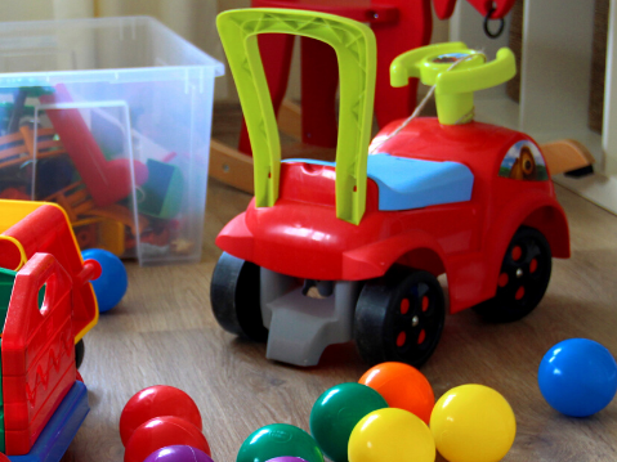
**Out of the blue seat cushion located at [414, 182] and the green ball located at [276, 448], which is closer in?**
Of the blue seat cushion located at [414, 182] and the green ball located at [276, 448], the shallower in depth is the green ball.

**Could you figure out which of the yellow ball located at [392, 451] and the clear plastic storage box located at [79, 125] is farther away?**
Depth comparison of the yellow ball located at [392, 451] and the clear plastic storage box located at [79, 125]: the farther is the clear plastic storage box.

